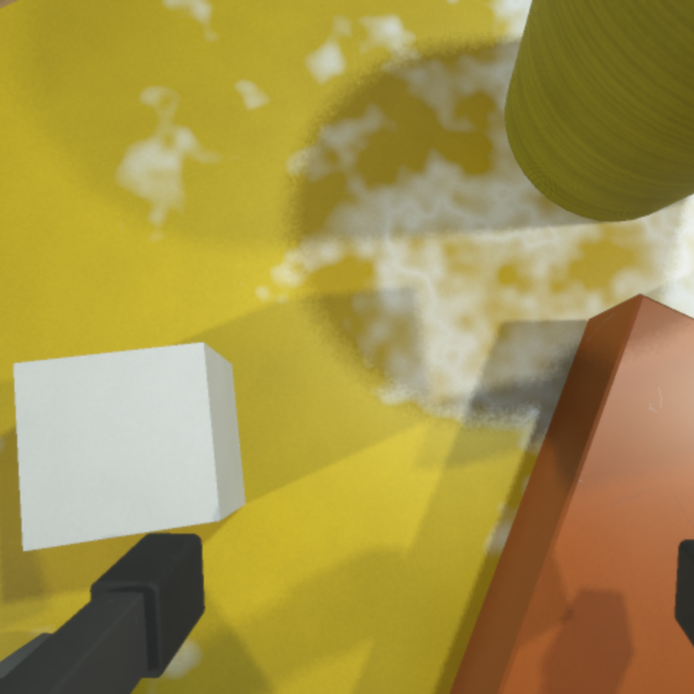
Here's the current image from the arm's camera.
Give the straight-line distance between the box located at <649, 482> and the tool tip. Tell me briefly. Something like 2.2 inches.
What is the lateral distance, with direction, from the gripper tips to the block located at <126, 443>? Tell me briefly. 2.4 inches left.
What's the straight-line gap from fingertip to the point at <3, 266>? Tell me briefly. Approximately 5.3 inches.
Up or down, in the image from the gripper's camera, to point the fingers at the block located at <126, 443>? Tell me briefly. Up, in the image.
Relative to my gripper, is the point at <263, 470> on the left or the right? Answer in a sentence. I'd say left.
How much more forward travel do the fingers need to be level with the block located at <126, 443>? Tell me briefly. 0.5 inches ahead.
